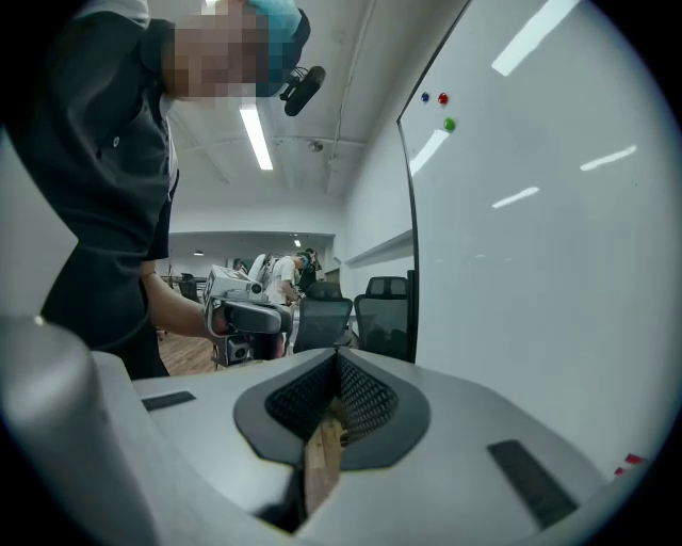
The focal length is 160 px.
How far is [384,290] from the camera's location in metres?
1.18

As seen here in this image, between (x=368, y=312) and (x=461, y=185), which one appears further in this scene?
(x=368, y=312)

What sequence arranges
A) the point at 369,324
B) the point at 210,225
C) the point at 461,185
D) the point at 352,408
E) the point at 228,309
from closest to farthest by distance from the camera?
the point at 352,408 → the point at 228,309 → the point at 461,185 → the point at 369,324 → the point at 210,225

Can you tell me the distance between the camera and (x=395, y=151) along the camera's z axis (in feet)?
4.05

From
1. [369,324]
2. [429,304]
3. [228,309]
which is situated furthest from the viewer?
[369,324]

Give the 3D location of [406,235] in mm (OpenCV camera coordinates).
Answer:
(514, -286, 1195)

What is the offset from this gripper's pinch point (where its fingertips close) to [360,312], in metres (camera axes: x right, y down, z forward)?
(0.153, 0.253, 1.057)

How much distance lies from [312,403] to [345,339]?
1001mm

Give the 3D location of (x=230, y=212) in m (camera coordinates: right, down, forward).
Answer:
(-2.362, -1.262, 2.949)

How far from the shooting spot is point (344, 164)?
8.040ft

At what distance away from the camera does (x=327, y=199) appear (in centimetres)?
329.5

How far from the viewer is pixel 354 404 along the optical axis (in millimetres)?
79

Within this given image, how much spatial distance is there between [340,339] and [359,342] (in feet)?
0.57

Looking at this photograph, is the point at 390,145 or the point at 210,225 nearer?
the point at 390,145

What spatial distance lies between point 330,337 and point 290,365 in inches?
51.98

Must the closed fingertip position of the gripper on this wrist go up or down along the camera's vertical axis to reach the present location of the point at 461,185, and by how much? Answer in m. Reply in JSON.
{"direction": "up", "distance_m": 0.226}

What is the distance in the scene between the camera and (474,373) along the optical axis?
0.706 feet

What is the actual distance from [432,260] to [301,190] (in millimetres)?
3474

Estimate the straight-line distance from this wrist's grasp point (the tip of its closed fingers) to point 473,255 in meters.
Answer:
0.30

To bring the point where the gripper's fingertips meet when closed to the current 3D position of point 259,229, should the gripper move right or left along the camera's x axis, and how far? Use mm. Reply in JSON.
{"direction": "left", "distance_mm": 1685}

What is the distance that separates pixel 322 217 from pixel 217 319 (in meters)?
3.34

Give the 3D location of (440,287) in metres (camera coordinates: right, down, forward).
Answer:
(0.226, 0.036, 0.332)

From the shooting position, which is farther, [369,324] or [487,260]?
[369,324]

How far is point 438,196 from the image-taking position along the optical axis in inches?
12.78

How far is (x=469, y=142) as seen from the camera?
21.0 cm

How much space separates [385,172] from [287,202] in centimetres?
236.9

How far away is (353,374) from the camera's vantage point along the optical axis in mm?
83
